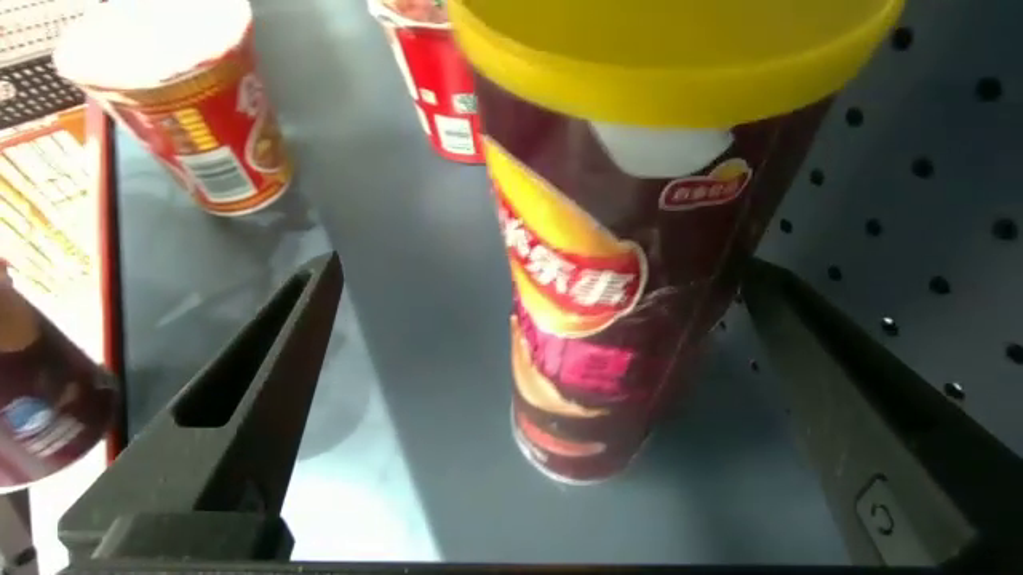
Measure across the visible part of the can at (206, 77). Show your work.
Physical size ≈ 8.6 cm
Edge pixels: (144, 145), (251, 31)
Apparent size = √((251 − 144)² + (145 − 31)²) = 156 px
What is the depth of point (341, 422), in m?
0.266
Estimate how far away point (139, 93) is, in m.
0.254
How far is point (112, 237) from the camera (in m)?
0.335
